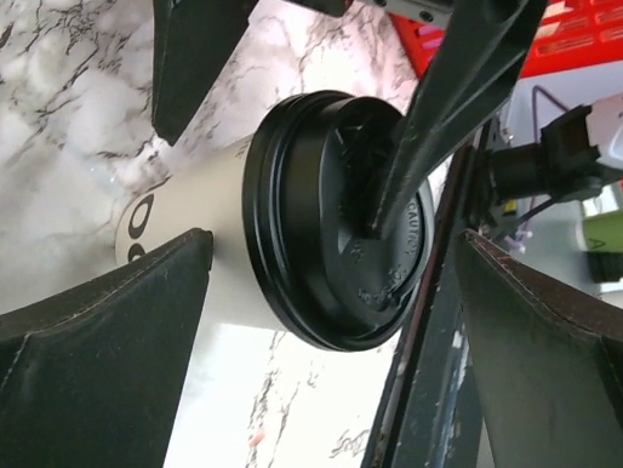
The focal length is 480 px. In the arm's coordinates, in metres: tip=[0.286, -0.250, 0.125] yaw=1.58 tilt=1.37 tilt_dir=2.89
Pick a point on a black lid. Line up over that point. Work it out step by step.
Black lid: at (338, 285)
Spot straight below the gripper: (330, 242)
Error right in the picture ≈ 0.001 m
Error up in the picture ≈ -0.013 m
Picture right, in the arm's axes = (cos(yaw), sin(yaw)) = (cos(1.58), sin(1.58)) = (-0.009, 1.000)
Picture up, in the arm's axes = (-sin(yaw), cos(yaw)) = (-1.000, -0.009)
Move = error right · picture right + error up · picture up = 0.001 · (-0.009, 1.000) + (-0.013) · (-1.000, -0.009) = (0.013, 0.001) m
New position = tip + move = (0.286, -0.250) + (0.013, 0.001) = (0.299, -0.249) m
Length of the move = √(0.013² + 0.001²) = 0.013 m
Already lined up (within 0.02 m)? 0.013 < 0.02, so yes
